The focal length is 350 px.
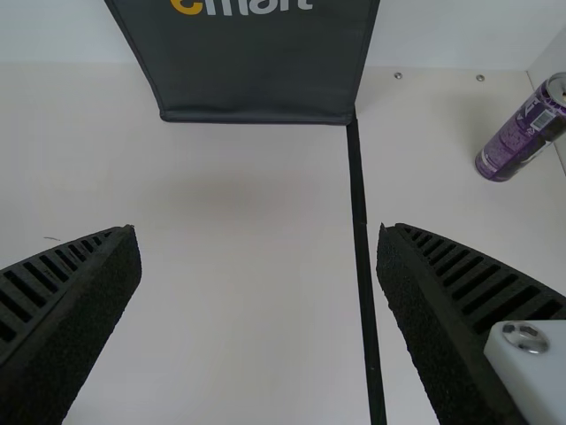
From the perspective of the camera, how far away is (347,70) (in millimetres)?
460

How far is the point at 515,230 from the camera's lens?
472 millimetres

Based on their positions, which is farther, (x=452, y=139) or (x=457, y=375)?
(x=452, y=139)

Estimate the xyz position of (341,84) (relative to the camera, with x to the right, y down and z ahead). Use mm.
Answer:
(81, -177, 482)

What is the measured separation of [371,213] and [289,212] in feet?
0.37

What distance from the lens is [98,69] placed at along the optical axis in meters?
0.59

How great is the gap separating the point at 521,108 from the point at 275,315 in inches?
15.38

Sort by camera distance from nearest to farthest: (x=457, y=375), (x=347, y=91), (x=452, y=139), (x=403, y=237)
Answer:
(x=457, y=375) < (x=403, y=237) < (x=347, y=91) < (x=452, y=139)

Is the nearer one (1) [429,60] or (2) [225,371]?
(2) [225,371]

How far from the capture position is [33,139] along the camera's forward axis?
1.725 feet

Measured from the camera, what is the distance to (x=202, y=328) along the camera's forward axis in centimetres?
41.3

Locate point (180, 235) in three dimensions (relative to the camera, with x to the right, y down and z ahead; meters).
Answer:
(-0.137, 0.032, 0.462)

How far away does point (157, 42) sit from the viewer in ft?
1.38

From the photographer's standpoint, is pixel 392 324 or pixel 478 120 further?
pixel 478 120

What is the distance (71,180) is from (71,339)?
0.50 m

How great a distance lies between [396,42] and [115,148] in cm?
47.3

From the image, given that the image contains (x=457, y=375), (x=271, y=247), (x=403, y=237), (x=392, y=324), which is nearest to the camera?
(x=457, y=375)

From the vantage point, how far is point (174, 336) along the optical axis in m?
0.41

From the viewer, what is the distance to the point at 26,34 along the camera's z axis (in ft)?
1.80

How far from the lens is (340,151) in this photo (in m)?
0.52

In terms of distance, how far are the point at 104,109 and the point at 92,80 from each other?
0.236 ft

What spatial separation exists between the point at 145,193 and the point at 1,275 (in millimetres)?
432

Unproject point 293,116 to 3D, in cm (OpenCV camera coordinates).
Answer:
(1.4, -14.7, 53.4)
